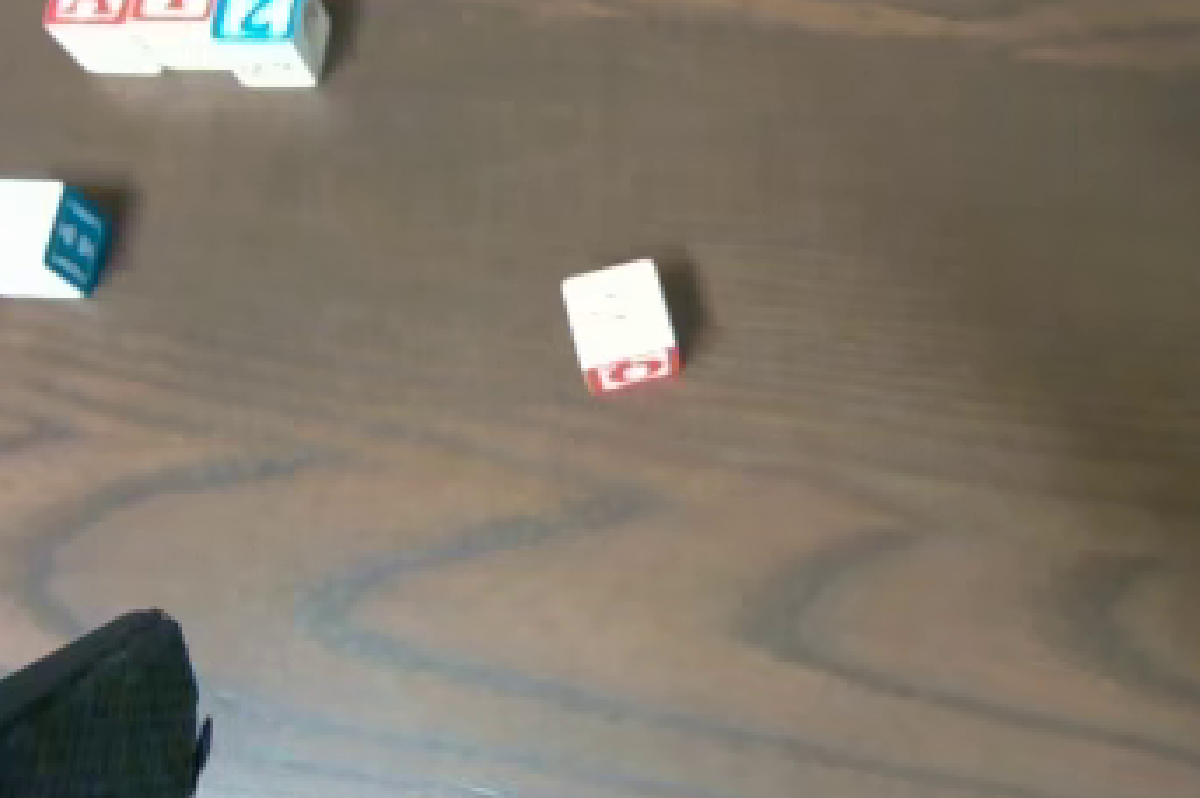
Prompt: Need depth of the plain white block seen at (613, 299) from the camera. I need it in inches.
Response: 14.0 in

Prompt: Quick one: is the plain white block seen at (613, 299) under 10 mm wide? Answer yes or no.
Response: No

